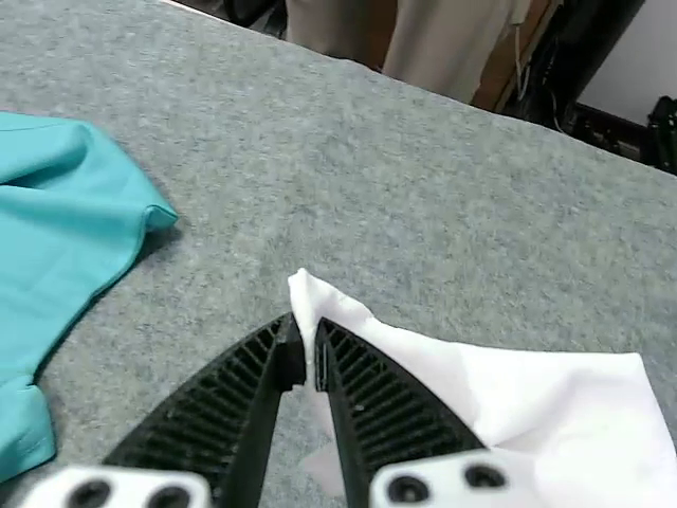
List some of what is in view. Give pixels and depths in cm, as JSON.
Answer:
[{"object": "teal shirt", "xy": [58, 243], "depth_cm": 28.6}]

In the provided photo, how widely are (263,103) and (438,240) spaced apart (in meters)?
0.178

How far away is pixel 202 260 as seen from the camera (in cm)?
29.9

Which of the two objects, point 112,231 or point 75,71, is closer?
point 112,231

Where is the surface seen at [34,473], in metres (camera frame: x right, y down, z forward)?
(-0.137, 0.106, 0.226)

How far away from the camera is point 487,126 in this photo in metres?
0.397

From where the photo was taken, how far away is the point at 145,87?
380mm

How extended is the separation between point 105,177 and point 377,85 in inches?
9.16

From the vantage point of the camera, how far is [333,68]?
41.9cm

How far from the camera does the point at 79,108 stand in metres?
0.358

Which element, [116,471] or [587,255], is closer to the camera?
[116,471]

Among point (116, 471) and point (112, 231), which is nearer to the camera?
point (116, 471)

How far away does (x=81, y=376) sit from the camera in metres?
0.253

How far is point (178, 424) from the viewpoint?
9.1 cm

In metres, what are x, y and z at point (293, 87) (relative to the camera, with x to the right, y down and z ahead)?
(-0.026, -0.133, 0.399)

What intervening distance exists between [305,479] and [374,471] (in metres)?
0.174

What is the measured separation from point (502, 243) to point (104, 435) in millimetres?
267

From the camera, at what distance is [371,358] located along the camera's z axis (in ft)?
0.377
